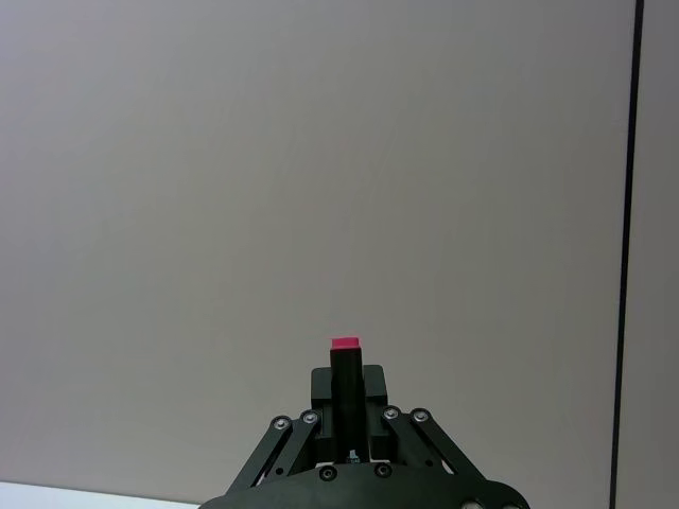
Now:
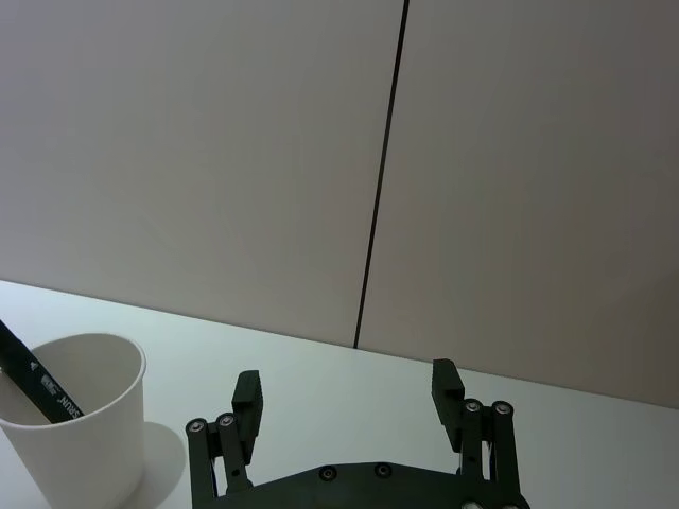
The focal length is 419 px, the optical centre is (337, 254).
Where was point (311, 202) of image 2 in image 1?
[518, 382]
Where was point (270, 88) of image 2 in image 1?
[448, 260]
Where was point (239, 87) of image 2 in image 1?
[407, 265]
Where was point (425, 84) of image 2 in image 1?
[674, 219]
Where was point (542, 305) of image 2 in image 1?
out of view
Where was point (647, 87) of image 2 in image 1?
out of view
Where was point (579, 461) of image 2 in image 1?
out of view
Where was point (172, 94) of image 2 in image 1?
[324, 285]
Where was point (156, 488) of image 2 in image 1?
out of view
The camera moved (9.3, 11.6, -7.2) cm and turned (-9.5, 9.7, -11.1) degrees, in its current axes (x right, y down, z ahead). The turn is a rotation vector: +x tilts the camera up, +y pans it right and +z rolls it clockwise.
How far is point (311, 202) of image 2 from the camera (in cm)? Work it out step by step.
In image 1: (518, 382)
Lens distortion: small
Without the rotation = (518, 382) rotated by (9.5, -9.7, 11.1) degrees = (415, 328)
Parallax in y = 328 - 202 = 126 px
Pixels from centre = 328 - 254 = 74 px
Depth = (focal length * move down - pixels from centre * move ahead) / parallax = (419 * 11.6 - 74 * (-7.2)) / 126 = (4860.4 - (-532.8)) / 126 = 5393.2 / 126 = 42.8 cm
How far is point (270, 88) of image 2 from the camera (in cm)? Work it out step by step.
In image 1: (448, 260)
Lens distortion: small
Without the rotation = (448, 260) rotated by (9.5, -9.7, 11.1) degrees = (379, 205)
Parallax in y = 205 - 88 = 117 px
Pixels from centre = 205 - 254 = -49 px
Depth = (focal length * move down - pixels from centre * move ahead) / parallax = (419 * 11.6 - (-49) * (-7.2)) / 117 = (4860.4 - 352.8) / 117 = 4507.6 / 117 = 38.5 cm
